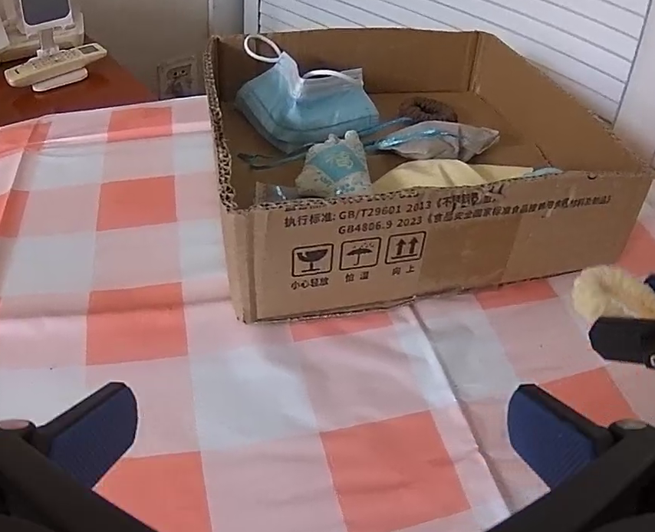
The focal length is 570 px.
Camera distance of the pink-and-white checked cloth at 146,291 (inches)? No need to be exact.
I'd say 12 in.
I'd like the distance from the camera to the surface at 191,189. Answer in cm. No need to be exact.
39 cm or so.
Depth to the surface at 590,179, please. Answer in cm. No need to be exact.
Somewhere near 29 cm.
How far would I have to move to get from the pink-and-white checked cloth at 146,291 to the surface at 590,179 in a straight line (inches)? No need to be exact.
Looks like 10 in.
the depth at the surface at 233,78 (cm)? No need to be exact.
Close to 45 cm.
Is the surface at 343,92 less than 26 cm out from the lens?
nope
